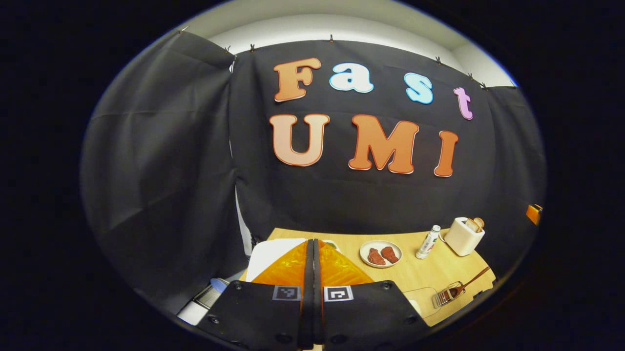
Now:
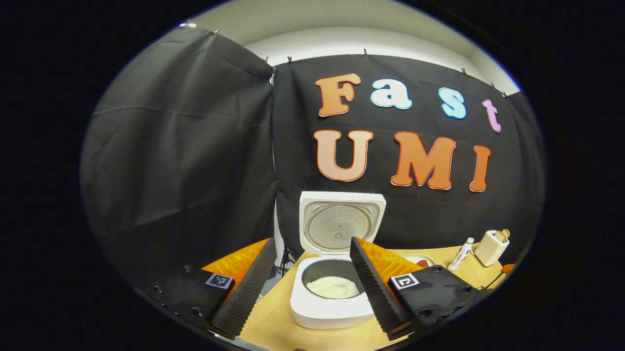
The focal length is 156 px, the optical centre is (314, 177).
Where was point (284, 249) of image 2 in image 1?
[252, 238]
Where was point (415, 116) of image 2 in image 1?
[375, 99]
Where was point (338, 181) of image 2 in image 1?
[295, 165]
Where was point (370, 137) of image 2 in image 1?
[327, 121]
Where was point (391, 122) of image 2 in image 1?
[350, 105]
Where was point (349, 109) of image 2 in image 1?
[306, 94]
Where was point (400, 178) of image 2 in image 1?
[358, 161]
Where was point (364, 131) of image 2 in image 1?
[321, 115]
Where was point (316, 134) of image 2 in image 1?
[272, 120]
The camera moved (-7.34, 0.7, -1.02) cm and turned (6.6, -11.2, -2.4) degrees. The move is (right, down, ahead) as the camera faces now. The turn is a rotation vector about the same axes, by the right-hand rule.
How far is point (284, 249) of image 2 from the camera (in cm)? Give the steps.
Match in image 1: (252, 238)
Lens distortion: too large to triangulate
Estimated depth ~ 114.3 cm
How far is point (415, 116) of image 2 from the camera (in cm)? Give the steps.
Match in image 1: (375, 99)
Lens distortion: too large to triangulate
Estimated depth ~ 62.9 cm
